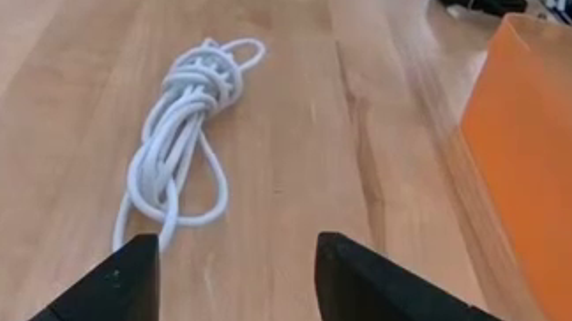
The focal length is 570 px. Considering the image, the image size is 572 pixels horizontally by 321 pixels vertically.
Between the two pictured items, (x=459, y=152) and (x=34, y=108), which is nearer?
(x=34, y=108)

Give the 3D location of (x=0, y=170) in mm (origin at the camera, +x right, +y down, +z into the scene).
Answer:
(-123, 4, 231)

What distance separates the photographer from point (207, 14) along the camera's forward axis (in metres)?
0.396

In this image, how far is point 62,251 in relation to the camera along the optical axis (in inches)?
8.27

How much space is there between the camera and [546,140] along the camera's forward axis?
0.286 meters

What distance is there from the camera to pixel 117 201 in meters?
0.239

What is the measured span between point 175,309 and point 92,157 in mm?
88

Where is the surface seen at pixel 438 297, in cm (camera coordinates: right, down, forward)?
(2.0, 1.8, 8.1)

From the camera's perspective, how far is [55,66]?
29.8 centimetres

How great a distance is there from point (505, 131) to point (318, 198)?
0.363 ft

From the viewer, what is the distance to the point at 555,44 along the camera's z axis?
1.154 ft

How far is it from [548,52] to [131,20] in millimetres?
247

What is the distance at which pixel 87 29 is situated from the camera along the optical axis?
1.105 ft

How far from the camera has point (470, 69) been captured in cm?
44.7

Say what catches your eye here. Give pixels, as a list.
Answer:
- white USB-C cable [186,133]

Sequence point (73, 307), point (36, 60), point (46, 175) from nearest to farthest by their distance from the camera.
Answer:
point (73, 307)
point (46, 175)
point (36, 60)

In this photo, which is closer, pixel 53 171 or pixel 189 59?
pixel 53 171
